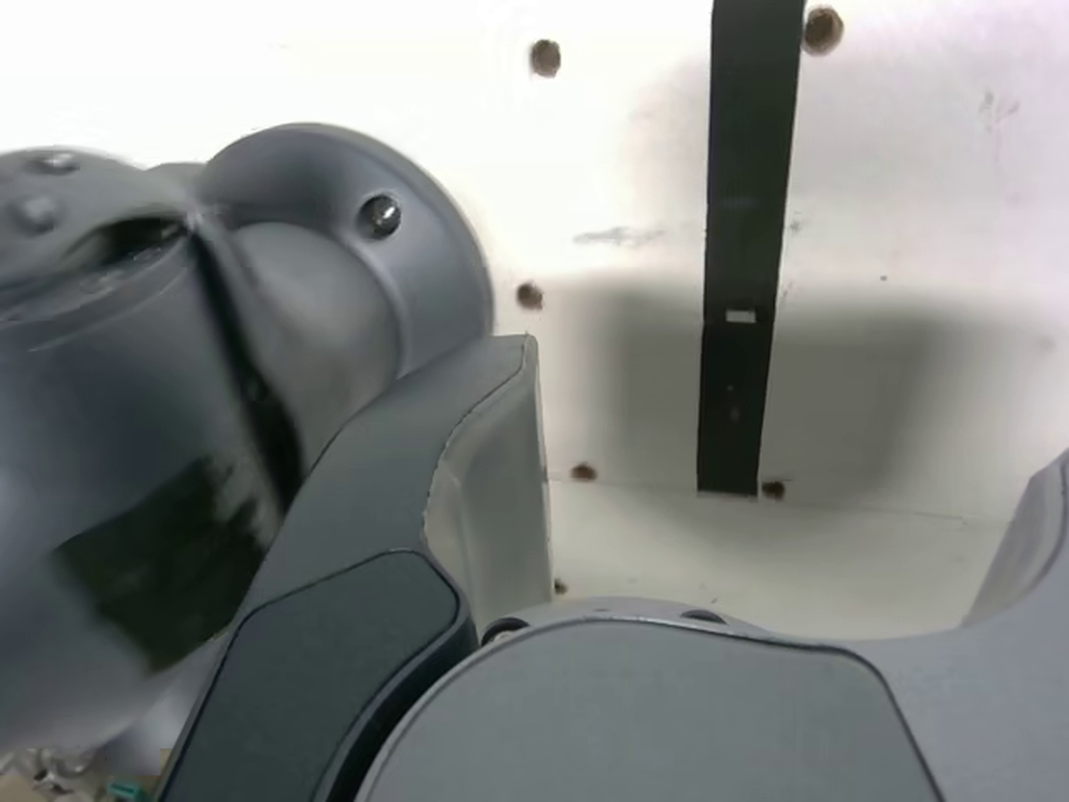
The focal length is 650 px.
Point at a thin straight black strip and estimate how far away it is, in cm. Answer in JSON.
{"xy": [755, 32], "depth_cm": 14.8}
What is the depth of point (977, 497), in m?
0.200
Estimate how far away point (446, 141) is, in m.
0.182
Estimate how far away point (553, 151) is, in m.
0.175
